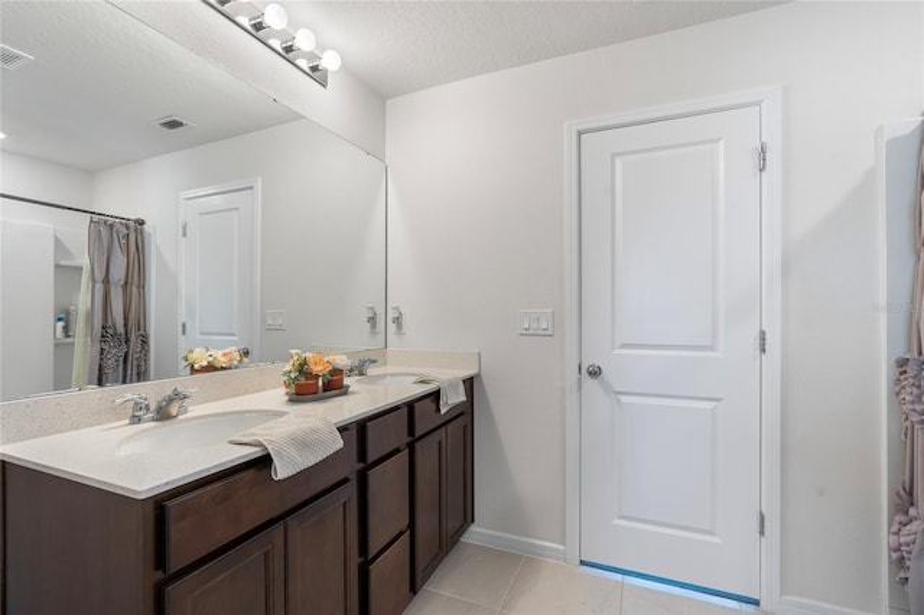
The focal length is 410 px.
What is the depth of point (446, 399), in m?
1.814
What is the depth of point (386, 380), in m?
2.089
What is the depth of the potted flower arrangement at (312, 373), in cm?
149.0
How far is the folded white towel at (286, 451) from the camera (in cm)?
105.0
